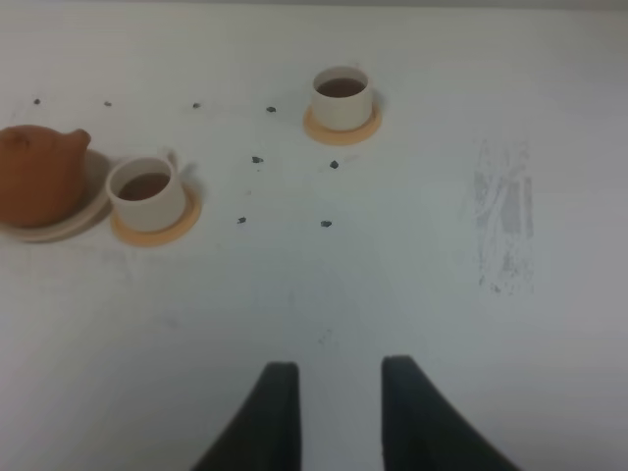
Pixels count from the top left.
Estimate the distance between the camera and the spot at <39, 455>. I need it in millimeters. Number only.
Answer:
84
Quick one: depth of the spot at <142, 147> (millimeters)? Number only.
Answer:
490
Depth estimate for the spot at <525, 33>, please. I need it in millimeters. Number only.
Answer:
571
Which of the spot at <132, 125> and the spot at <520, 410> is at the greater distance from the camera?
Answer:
spot at <132, 125>
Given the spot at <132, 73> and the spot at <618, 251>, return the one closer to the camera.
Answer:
spot at <618, 251>
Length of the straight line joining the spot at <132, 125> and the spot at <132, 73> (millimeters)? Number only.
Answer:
84
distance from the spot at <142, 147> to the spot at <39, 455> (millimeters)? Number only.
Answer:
432
